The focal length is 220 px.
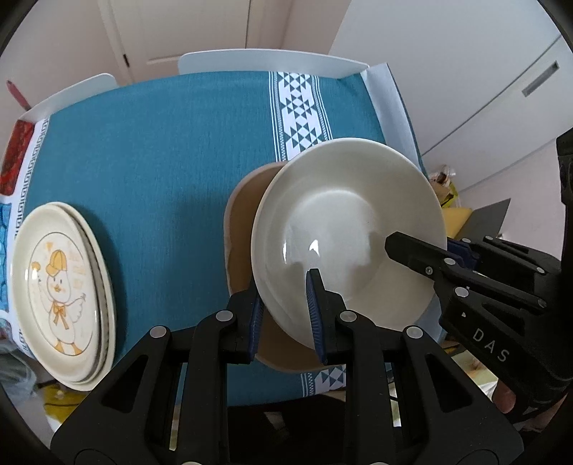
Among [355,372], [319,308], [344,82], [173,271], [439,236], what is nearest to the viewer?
[355,372]

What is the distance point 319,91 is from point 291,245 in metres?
0.24

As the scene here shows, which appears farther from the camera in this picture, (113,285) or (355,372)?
(113,285)

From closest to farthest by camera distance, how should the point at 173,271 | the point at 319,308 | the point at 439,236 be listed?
the point at 319,308
the point at 439,236
the point at 173,271

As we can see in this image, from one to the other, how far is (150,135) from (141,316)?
19.6 cm

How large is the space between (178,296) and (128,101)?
268mm

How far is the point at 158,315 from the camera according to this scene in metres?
0.16

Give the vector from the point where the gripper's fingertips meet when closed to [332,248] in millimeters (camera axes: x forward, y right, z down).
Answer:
(24, 34, -19)

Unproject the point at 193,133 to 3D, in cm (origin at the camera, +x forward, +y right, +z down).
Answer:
(21.3, -10.3, -10.3)

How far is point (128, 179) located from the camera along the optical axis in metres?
0.19

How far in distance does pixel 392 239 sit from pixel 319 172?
2.94 inches

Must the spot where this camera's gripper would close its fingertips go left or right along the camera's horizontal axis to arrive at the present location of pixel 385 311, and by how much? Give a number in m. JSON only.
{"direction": "right", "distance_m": 0.072}

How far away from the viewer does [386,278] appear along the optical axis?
0.495 feet

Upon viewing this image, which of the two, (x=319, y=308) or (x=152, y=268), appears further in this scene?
(x=152, y=268)

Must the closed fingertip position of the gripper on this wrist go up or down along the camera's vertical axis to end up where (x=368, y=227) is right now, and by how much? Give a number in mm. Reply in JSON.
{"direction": "up", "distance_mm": 34}

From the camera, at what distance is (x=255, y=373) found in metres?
0.17

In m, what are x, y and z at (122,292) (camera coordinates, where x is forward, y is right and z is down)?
(0.160, -0.159, 0.065)

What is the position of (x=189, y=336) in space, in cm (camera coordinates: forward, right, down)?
(6.8, -3.6, 4.1)

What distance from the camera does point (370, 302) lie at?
148 millimetres

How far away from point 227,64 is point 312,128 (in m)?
0.16

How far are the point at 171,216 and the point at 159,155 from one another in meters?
0.07

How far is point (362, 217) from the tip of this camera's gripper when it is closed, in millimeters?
76

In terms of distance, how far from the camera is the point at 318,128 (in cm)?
24.5

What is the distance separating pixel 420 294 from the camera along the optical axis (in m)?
0.13

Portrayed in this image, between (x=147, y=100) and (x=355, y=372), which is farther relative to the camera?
(x=147, y=100)

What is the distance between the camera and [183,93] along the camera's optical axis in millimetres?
224

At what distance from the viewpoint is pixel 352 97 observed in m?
0.27
